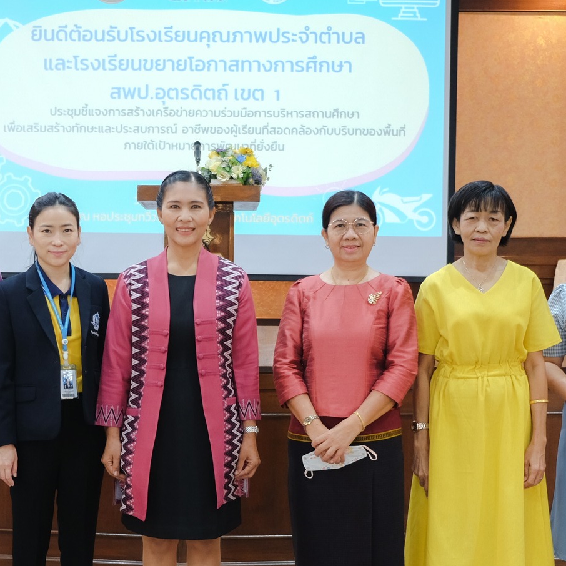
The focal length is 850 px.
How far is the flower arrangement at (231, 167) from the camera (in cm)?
395.5
